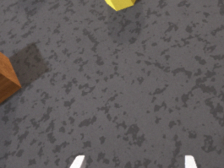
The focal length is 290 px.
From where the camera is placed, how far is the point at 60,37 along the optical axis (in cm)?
24.8

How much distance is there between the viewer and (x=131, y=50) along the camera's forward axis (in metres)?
0.21

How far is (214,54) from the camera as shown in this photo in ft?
0.59

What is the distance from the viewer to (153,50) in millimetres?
203

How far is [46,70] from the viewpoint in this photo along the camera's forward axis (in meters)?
0.24

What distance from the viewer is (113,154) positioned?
0.589 feet

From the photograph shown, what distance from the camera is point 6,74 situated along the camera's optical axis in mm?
230

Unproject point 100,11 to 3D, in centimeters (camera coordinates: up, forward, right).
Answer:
(6.2, 24.5, -1.0)

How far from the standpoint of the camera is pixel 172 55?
194mm

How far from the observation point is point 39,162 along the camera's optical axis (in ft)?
0.65
